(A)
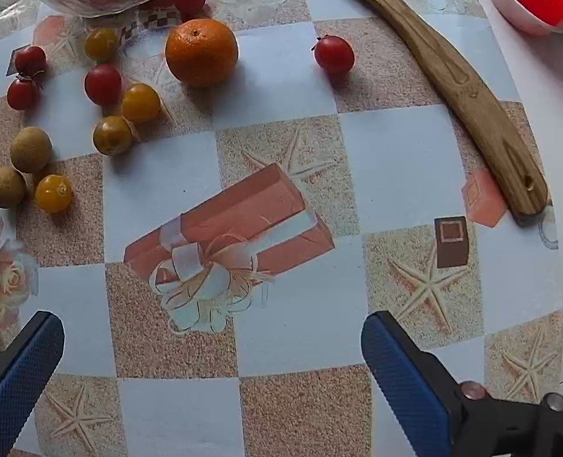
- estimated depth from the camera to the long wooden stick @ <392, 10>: 7.0 inches
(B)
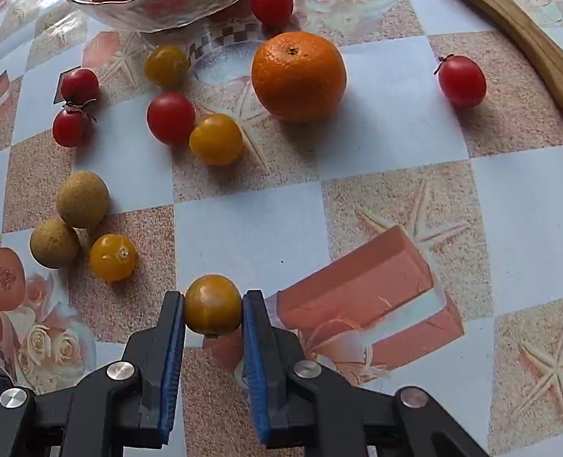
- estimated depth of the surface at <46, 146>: 7.1 inches
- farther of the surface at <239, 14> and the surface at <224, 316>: the surface at <239, 14>
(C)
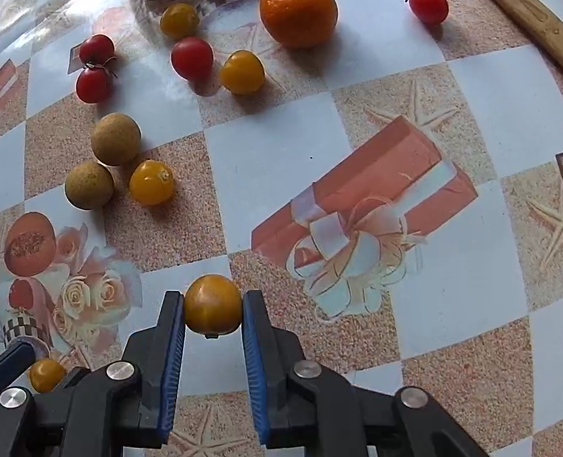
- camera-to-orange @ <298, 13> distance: 5.6 inches
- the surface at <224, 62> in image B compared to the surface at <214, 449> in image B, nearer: the surface at <214, 449> in image B
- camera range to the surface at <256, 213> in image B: 5.8 inches
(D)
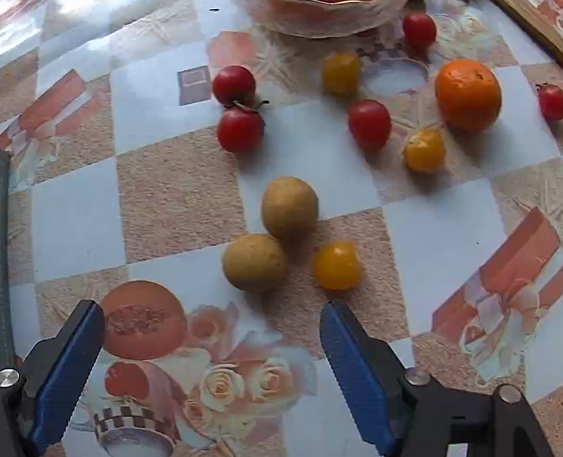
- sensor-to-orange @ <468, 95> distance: 5.8 inches
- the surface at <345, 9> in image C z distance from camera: 6.6 inches
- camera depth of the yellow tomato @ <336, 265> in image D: 5.9 inches
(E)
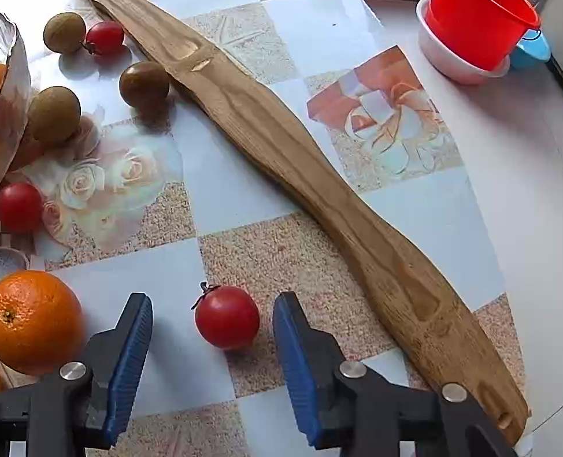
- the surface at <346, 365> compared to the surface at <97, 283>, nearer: the surface at <346, 365>
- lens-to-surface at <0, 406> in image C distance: 2.0 inches
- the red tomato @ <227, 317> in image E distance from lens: 4.4 inches
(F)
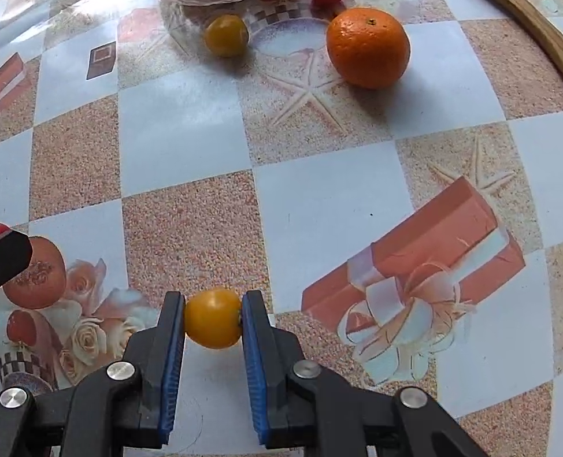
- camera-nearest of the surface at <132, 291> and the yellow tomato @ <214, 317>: the yellow tomato @ <214, 317>
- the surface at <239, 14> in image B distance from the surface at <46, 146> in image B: 5.6 inches
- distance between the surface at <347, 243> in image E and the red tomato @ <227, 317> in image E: 2.0 inches
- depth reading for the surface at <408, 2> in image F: 6.5 inches
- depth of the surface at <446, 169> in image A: 7.0 inches
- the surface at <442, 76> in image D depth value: 6.2 inches
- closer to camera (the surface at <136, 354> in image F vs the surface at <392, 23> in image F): the surface at <136, 354> in image F
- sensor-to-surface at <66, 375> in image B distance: 6.0 inches
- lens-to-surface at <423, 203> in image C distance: 5.9 inches
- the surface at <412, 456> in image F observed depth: 2.2 inches
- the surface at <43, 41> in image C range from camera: 8.2 inches
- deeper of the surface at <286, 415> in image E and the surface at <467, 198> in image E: the surface at <467, 198> in image E
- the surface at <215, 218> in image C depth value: 6.5 inches
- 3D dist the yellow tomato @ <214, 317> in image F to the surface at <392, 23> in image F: 5.4 inches
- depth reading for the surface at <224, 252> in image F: 6.0 inches
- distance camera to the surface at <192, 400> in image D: 6.2 inches
